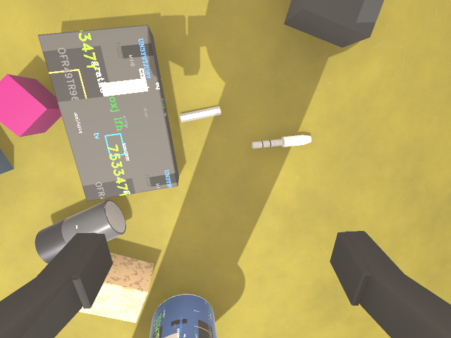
<question>to point at the box at (122,289) how must the gripper move in left right and up down</question>
<answer>8.3 cm to the left, 12.3 cm down.</answer>
<question>Is the gap between the fingertips and the driver bit at (200,114) smaller than 7 cm?</question>
<answer>Nope.</answer>
<question>How far are you from the box at (113,109)? Measure from the fingertips.</question>
<answer>Approximately 14.6 cm.</answer>
<question>How far am I from the plug at (283,141), measured at the fingertips?</question>
<answer>Approximately 16.8 cm.</answer>
